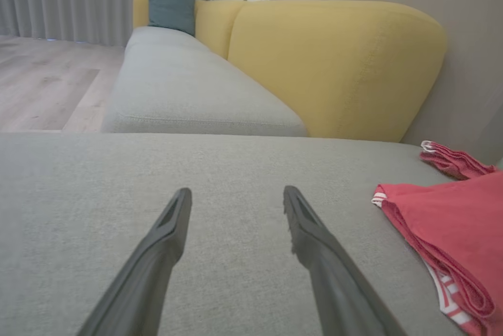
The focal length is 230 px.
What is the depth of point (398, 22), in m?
0.543
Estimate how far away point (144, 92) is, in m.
0.606
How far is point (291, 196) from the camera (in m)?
0.098
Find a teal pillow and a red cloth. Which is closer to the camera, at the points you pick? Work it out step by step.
Teal pillow: at (171, 4), depth ≈ 222.2 cm
Red cloth: at (455, 162), depth ≈ 42.3 cm
Compare the depths: 42.3 < 222.2
Closer: red cloth
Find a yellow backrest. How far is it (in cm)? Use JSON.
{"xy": [345, 56], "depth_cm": 62.2}
